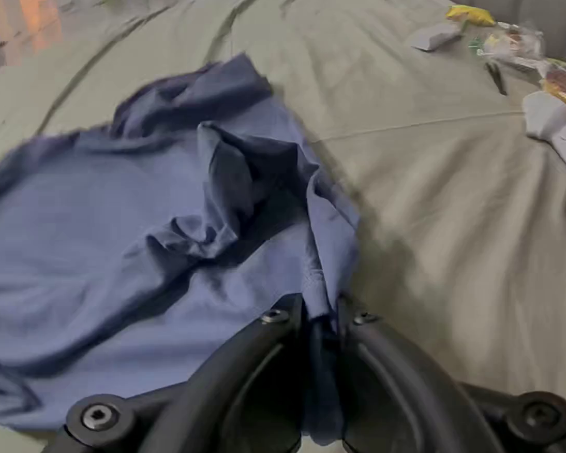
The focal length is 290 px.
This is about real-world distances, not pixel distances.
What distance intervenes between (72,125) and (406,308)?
42.8cm

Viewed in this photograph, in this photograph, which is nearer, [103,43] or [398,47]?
[398,47]

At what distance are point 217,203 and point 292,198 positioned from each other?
0.055 metres

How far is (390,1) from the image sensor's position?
551mm

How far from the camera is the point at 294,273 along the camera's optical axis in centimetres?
16.4

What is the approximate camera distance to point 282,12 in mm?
505

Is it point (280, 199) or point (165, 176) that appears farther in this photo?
point (165, 176)

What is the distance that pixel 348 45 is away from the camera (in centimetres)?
38.1

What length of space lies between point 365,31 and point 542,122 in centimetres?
33.7

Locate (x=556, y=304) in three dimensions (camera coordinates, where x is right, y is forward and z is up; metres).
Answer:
(0.192, 0.147, -0.068)

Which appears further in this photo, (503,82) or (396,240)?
(503,82)

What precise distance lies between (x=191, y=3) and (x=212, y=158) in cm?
78.1

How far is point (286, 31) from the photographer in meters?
0.427

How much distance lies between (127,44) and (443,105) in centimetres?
60.5

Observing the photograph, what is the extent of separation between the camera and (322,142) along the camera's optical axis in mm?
257

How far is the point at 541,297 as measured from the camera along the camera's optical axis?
0.152m

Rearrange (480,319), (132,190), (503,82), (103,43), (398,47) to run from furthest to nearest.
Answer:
(103,43) > (398,47) > (503,82) > (132,190) > (480,319)

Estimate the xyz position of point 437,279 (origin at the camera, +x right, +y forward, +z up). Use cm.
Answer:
(10.0, 17.6, -3.8)

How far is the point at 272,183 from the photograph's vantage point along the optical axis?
20.3cm

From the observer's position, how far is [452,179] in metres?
0.220

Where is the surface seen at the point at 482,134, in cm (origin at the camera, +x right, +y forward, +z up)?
(21.0, 24.9, 9.1)

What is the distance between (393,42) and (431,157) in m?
0.282

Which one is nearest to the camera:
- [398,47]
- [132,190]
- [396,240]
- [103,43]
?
[396,240]
